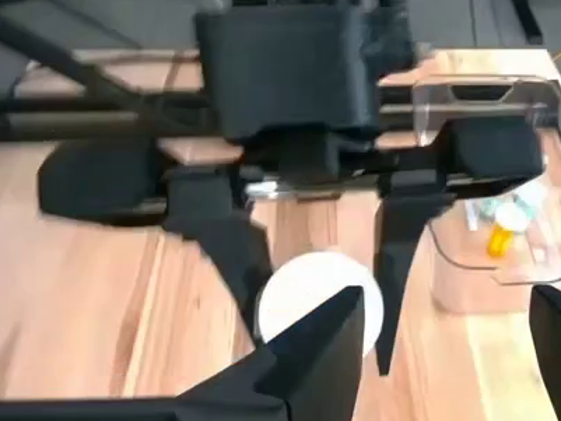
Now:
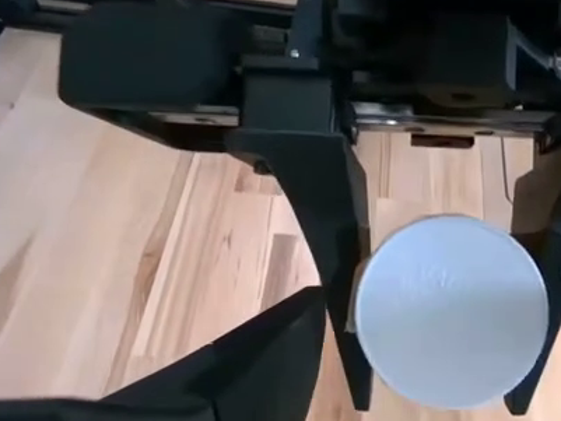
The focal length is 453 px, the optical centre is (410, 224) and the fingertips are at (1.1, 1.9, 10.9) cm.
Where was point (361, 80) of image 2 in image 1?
[245, 172]
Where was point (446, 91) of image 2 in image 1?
[297, 176]
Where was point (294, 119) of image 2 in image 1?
[203, 205]
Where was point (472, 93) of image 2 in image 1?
[311, 176]
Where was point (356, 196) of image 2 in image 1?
[251, 248]
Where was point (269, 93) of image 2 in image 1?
[185, 191]
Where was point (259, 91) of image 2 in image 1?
[178, 191]
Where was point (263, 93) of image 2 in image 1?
[181, 191]
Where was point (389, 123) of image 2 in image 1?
[273, 194]
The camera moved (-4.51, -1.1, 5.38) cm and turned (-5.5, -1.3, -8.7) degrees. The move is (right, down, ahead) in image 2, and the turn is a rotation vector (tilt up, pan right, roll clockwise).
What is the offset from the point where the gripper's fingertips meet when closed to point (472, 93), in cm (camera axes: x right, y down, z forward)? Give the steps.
Match in image 1: (311, 176)
Lens distortion: small
With the camera's turn undone = (311, 176) rotated by (5.5, 1.3, 8.7) degrees = (332, 118)
Disparity in x = 332 - 472 = -140 px
Pixels from centre = 332 - 410 = -78 px
Depth = (focal length * move right - pixels from centre * move ahead) / disparity = (453 * (-4.51) - (-78) * 5.38) / (-140) = (-2043.03 - (-419.64)) / (-140) = -1623.39 / (-140) = 11.6 cm
Right of the camera = (x - centre x) * depth / focal length = (472 - 410) * 11.6 / 453 = 1.6 cm
Down from the camera = (y - centre y) * depth / focal length = (93 - 224) * 11.6 / 453 = -3.4 cm
From the fingertips = (right, down, depth) - fingertips = (1.6, -3.4, 11.6) - (1.1, 1.9, 10.9) = (0.5, -5.3, 0.7) cm
If I closed now, would that point be between the fingertips? no
